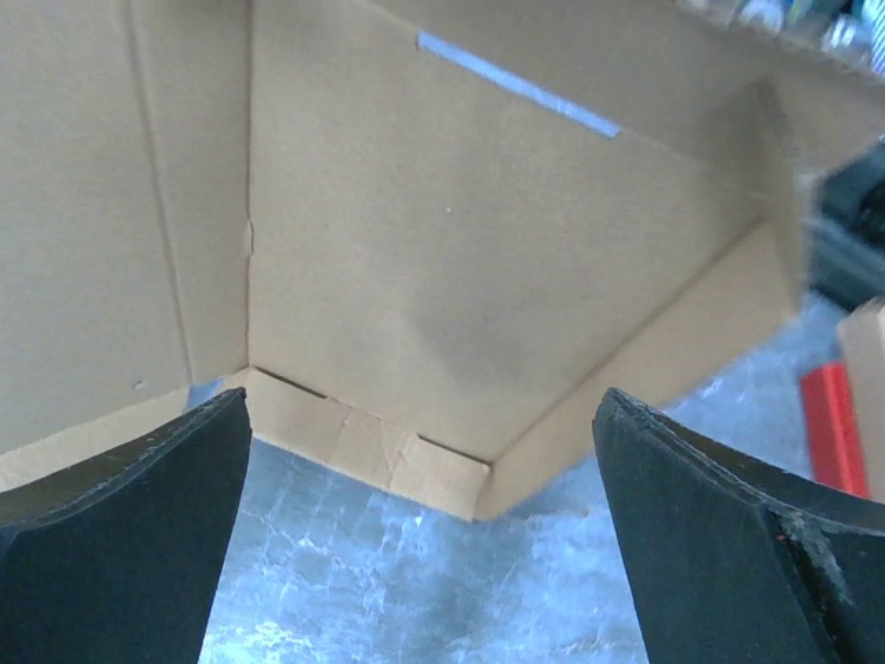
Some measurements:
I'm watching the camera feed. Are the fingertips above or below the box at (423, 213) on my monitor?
In the picture, the fingertips are below the box at (423, 213).
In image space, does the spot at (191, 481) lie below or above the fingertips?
The spot at (191, 481) appears below the fingertips in the image.
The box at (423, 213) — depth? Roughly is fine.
The camera is separated from the box at (423, 213) by 7 inches.
